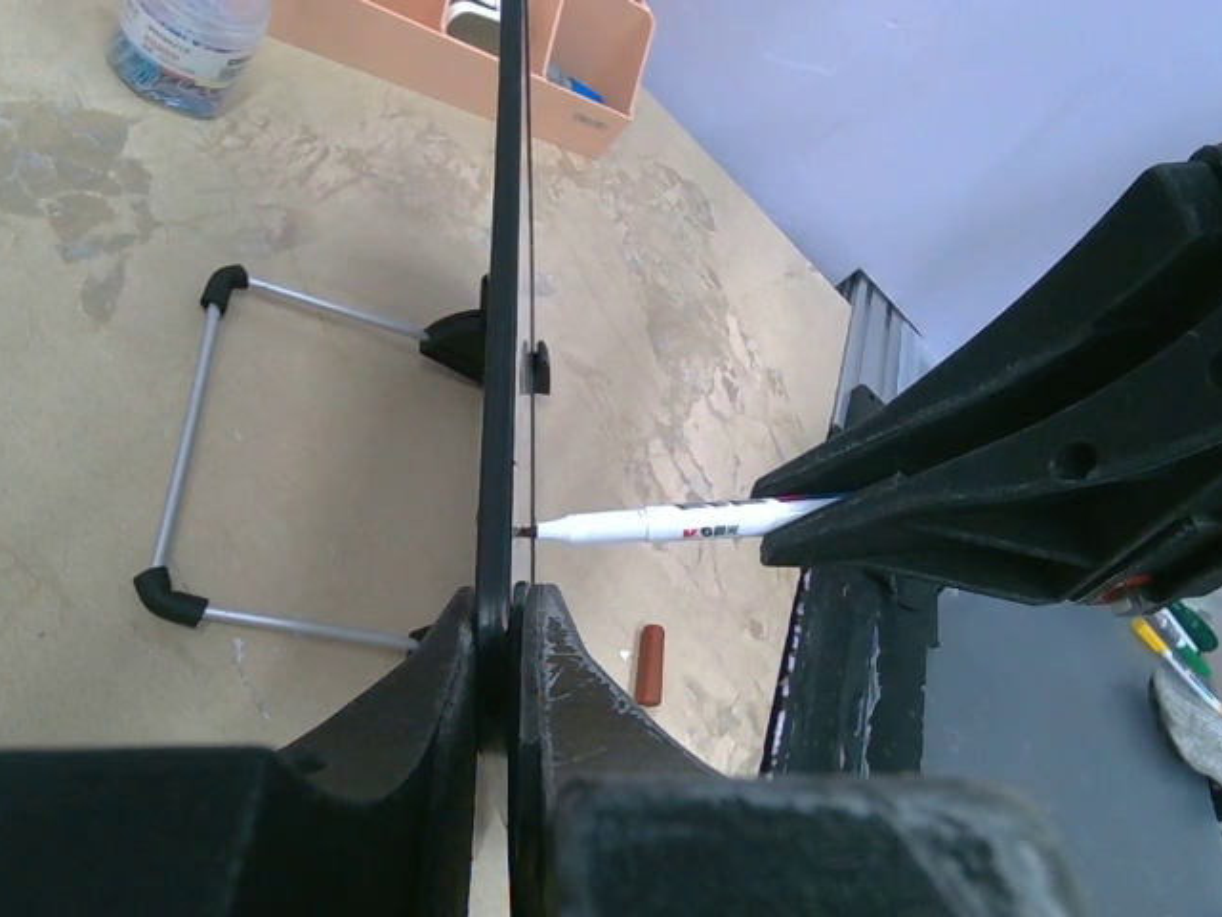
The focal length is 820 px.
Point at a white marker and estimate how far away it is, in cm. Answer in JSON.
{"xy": [734, 516], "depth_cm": 22.0}
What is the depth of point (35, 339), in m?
0.296
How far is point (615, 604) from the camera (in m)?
0.412
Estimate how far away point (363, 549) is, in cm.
33.9
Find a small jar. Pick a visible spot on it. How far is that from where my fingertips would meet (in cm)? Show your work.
Where the fingertips would meet: at (515, 606), depth ≈ 14.8 cm
Small jar: at (184, 46), depth ≈ 36.0 cm
Ahead = object depth - fingertip depth = 36.0 - 14.8 = 21.2 cm
Right of the fingertips ≈ -15.8 cm
Down from the fingertips ≈ -21.1 cm
Total distance = sqrt(ahead^2 + right^2 + down^2) = sqrt(21.2^2 + (-15.8)^2 + (-21.1)^2) = 33.8 cm
